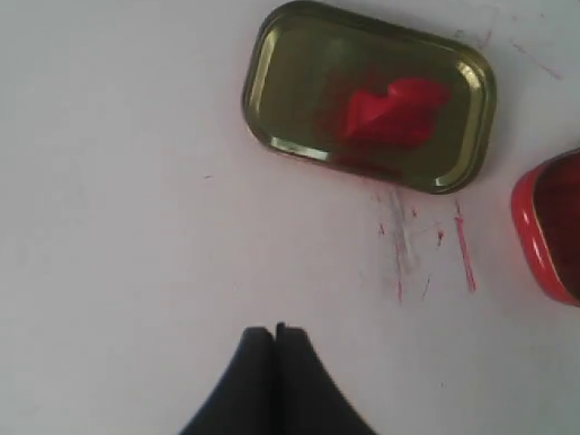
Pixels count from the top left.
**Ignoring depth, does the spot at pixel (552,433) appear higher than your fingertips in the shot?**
No.

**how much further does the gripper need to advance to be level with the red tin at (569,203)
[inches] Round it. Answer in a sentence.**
The along-axis distance from the fingertips to the red tin at (569,203) works out to 7 in.

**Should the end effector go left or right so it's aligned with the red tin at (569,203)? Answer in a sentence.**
The lateral correction needed for the red tin at (569,203) is to the right.

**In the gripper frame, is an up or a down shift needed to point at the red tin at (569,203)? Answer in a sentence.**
To aim directly at the red tin at (569,203), the end effector must shift, in its own frame, down.

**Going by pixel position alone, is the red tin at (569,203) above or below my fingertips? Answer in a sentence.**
The red tin at (569,203) appears above the fingertips in the shot.

